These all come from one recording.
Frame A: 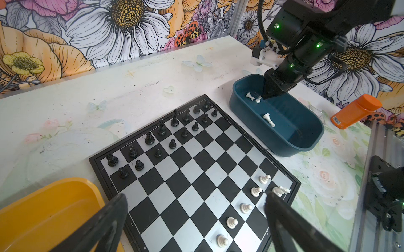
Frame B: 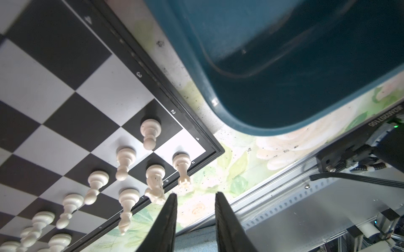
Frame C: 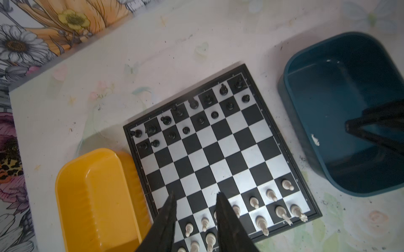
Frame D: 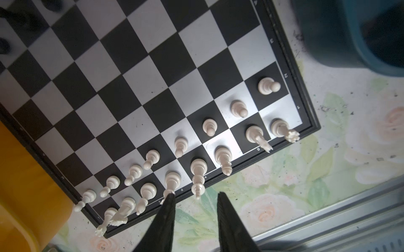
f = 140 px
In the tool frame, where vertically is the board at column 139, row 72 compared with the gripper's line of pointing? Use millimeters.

64 up

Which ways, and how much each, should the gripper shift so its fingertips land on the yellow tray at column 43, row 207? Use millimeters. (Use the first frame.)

222 to the left; 111 down; 74 forward

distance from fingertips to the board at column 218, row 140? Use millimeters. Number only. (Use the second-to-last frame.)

219

